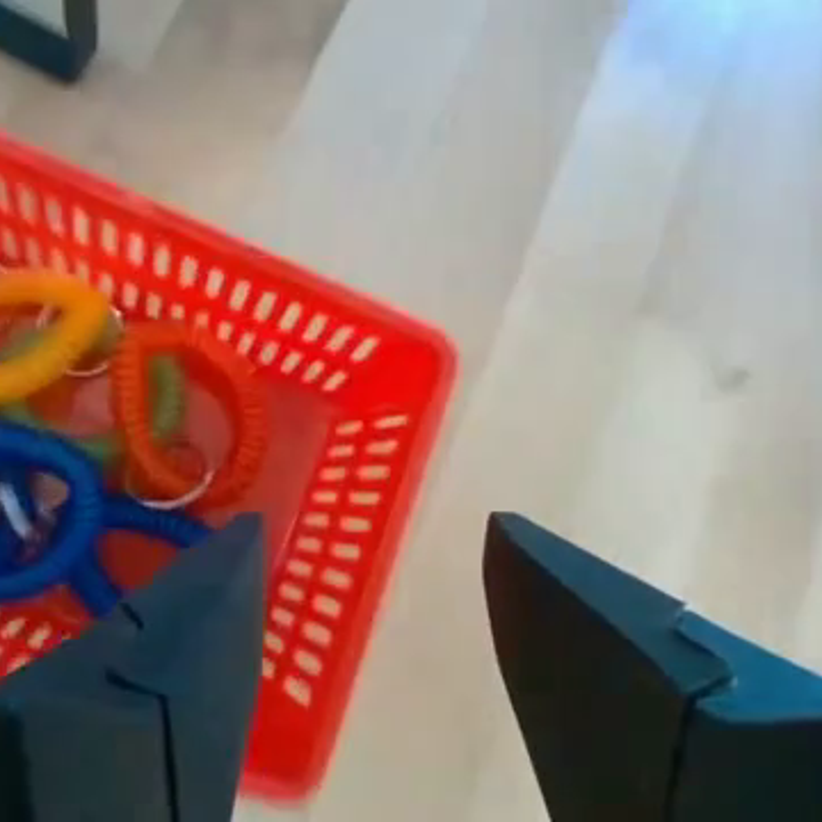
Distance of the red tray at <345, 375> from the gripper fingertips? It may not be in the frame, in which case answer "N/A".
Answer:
103 mm
